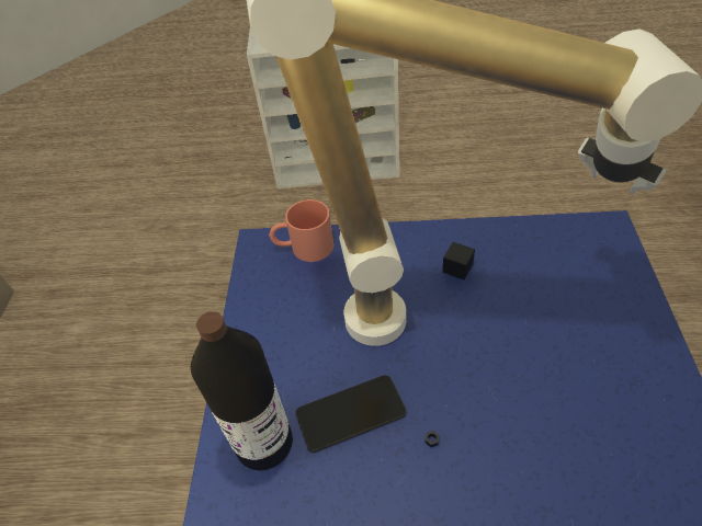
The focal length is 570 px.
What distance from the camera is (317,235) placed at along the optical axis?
1.04 metres

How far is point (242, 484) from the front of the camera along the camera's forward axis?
2.693ft

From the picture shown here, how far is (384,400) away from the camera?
0.88m

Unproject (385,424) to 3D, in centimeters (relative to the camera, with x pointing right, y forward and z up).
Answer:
(5.2, 86.2, -24.4)

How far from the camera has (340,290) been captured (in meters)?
1.04

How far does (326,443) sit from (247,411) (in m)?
0.19

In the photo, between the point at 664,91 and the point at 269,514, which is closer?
the point at 664,91

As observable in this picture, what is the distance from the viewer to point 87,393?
6.683 feet

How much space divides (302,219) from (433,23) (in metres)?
0.61

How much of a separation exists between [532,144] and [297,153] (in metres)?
1.14

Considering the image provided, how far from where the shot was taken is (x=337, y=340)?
3.188 ft

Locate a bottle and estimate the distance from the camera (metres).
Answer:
(240,392), 0.667 metres

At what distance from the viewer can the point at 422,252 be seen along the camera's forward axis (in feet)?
3.57

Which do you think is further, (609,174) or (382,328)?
(382,328)

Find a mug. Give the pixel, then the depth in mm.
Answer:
(307, 240), 1050 mm

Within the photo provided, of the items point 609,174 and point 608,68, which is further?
point 609,174

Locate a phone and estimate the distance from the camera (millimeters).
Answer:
(350, 413), 872 millimeters

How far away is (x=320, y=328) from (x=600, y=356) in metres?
0.46

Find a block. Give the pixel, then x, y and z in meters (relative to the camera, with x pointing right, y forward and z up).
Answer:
(459, 260), at (0.191, 1.012, 0.005)

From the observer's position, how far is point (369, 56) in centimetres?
236.3

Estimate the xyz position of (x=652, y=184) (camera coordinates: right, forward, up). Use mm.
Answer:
(400, 758, 104)
